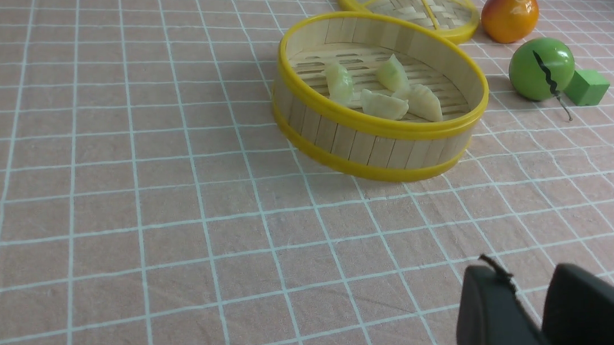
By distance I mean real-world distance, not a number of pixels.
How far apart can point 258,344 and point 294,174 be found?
18.0cm

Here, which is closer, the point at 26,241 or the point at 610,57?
the point at 26,241

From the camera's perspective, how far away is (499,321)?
91 millimetres

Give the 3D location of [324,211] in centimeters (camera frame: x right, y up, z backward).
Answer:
(1.6, -3.5, -46.0)

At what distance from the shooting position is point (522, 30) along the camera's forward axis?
0.74m

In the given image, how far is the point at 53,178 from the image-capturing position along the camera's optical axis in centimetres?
43.4

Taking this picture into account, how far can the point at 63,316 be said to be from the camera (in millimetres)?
346

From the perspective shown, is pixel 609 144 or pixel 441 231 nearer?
pixel 441 231

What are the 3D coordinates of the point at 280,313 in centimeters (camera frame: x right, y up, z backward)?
(-2.0, -10.3, -37.4)

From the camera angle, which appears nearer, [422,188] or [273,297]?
[273,297]

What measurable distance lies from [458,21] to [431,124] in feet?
1.16

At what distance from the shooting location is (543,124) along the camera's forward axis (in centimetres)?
63.7

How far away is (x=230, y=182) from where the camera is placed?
1.529 ft

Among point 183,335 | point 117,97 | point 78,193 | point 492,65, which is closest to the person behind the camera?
point 183,335

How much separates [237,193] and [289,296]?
115 mm

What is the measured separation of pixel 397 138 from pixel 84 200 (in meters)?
0.27

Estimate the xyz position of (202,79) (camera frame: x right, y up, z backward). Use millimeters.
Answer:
(-117, 105, -581)

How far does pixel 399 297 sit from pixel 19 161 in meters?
0.34

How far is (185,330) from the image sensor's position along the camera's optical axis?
13.86 inches

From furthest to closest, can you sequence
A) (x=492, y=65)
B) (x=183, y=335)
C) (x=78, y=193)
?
(x=492, y=65), (x=78, y=193), (x=183, y=335)

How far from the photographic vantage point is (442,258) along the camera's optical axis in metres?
0.44

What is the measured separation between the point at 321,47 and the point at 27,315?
41.5cm

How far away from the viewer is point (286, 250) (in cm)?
41.8
